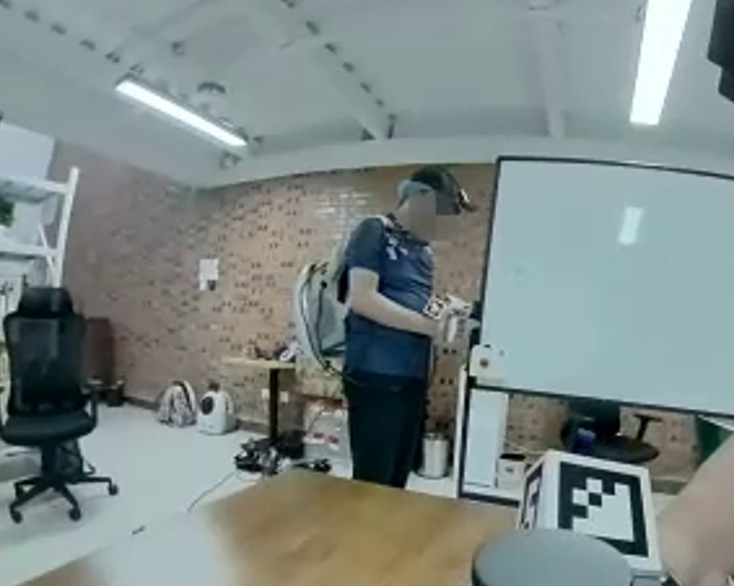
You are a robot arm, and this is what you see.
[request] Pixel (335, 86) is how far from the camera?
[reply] 3.04 m
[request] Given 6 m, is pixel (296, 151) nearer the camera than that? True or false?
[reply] true
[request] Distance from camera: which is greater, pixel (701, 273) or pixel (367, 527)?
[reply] pixel (701, 273)
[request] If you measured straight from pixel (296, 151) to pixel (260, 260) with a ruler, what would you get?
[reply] 1.11 m
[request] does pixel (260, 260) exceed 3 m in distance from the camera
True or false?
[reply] true
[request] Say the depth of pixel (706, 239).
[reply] 1.01 m
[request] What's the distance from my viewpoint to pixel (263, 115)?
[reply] 4.02 m
